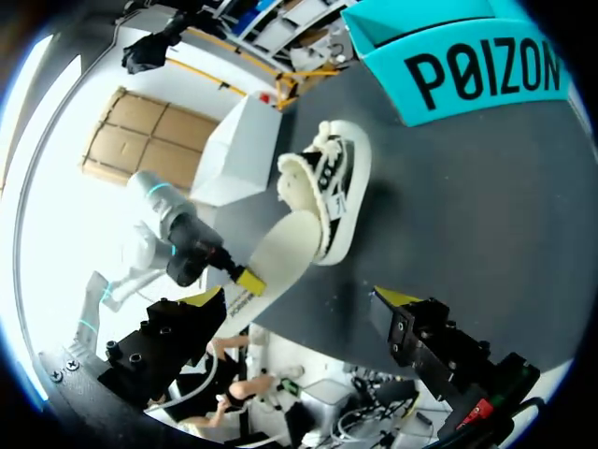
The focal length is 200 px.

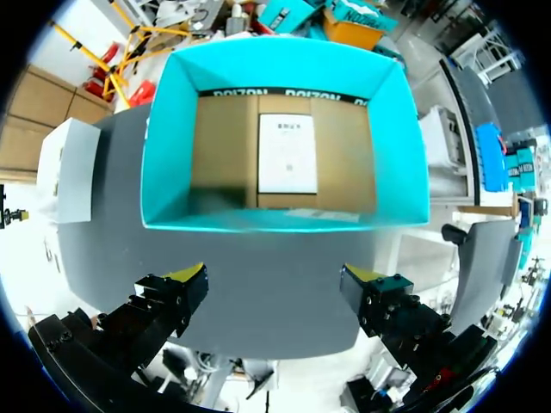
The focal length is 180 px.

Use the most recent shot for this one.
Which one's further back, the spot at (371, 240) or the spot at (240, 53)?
the spot at (371, 240)

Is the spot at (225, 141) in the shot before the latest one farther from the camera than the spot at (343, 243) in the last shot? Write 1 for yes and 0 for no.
1

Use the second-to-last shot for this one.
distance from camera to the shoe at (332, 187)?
28 cm

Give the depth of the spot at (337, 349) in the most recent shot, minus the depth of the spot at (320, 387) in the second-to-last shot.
-42 cm

